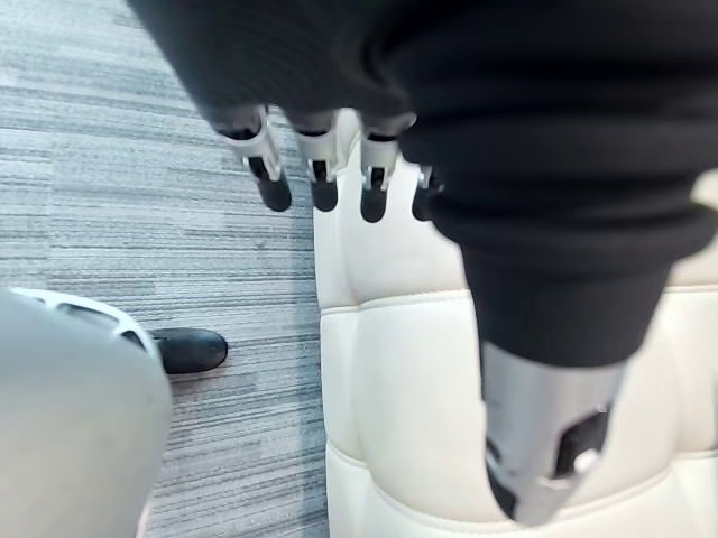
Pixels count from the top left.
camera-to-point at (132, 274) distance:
0.501 m
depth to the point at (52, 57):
0.504 m
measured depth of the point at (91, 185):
0.499 m
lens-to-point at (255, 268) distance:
0.568 m
